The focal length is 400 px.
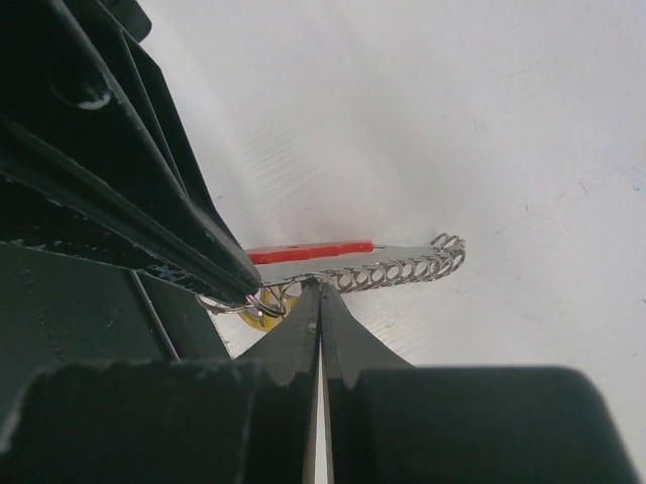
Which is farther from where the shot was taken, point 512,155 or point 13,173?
point 512,155

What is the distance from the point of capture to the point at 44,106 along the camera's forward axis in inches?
2.58

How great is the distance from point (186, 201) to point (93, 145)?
24 millimetres

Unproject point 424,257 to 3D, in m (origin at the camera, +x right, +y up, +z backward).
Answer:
(0.066, -0.007, -0.261)

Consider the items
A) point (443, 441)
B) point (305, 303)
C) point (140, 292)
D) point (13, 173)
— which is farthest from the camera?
point (140, 292)

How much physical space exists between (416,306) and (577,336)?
108mm

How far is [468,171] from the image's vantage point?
0.274 metres

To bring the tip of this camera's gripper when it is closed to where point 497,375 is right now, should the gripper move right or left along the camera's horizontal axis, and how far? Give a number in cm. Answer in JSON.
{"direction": "right", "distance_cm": 1.6}

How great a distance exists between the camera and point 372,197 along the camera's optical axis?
0.893ft

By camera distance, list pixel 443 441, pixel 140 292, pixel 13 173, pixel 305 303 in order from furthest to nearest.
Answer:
pixel 140 292, pixel 305 303, pixel 13 173, pixel 443 441

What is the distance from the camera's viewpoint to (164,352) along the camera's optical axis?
259 millimetres

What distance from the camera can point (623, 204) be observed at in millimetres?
269

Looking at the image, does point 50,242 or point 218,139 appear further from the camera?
point 218,139

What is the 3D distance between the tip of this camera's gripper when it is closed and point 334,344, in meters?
0.061

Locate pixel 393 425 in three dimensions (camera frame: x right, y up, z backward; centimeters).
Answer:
(0.5, -1.4, -3.0)

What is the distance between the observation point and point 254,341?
0.261 m

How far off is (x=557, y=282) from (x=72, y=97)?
0.284m

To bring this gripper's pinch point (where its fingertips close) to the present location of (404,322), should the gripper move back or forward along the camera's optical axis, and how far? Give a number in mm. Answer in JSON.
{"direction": "forward", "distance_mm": 111}

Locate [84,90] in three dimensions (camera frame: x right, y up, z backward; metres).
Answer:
(-0.041, 0.027, -0.067)

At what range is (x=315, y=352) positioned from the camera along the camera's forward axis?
89mm

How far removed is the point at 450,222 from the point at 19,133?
246 mm

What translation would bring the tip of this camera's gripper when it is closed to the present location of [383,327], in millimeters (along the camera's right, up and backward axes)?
(40, -35, -111)

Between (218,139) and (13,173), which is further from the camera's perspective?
(218,139)

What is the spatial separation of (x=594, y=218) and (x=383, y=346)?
0.252 metres

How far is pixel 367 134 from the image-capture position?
0.278m

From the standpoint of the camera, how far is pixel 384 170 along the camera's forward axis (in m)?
0.275
